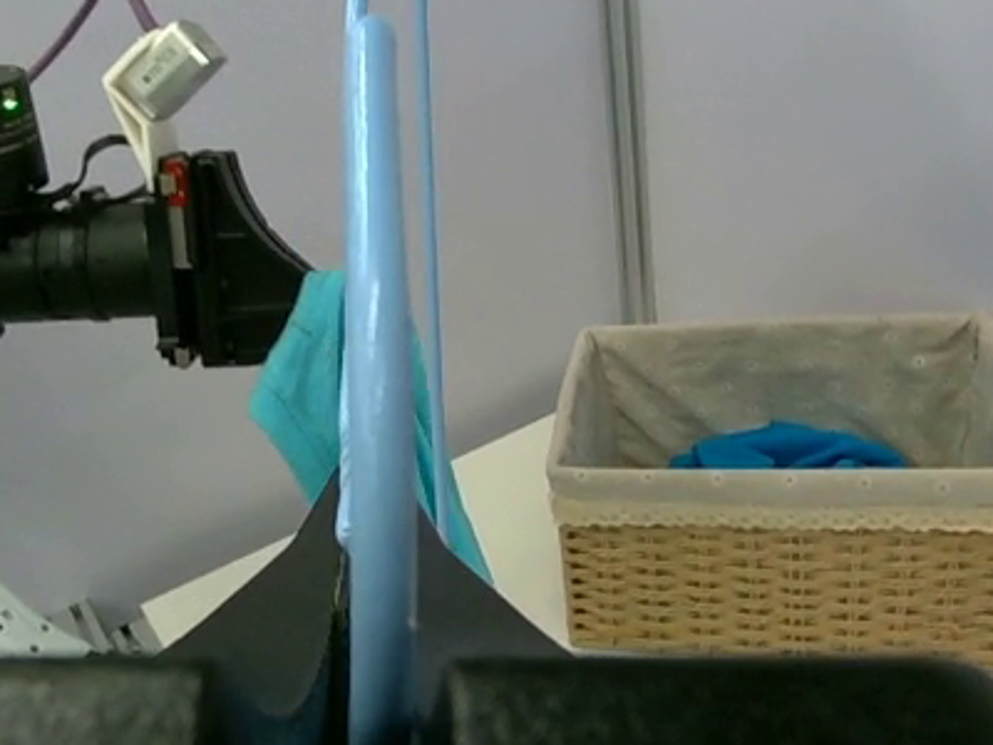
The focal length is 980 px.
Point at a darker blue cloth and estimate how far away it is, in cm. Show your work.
Position in the image: (773, 448)
Opposite edges: (696, 445), (887, 445)
Size in pixels = 887 - 696 = 191 px
Actual size ≈ 15.9 cm
Depth = focal length · actual size / size in pixels = 980 · 15.9 / 191 = 81.6 cm
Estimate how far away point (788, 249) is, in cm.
98.7
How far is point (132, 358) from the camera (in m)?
0.919
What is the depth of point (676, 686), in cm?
3.3
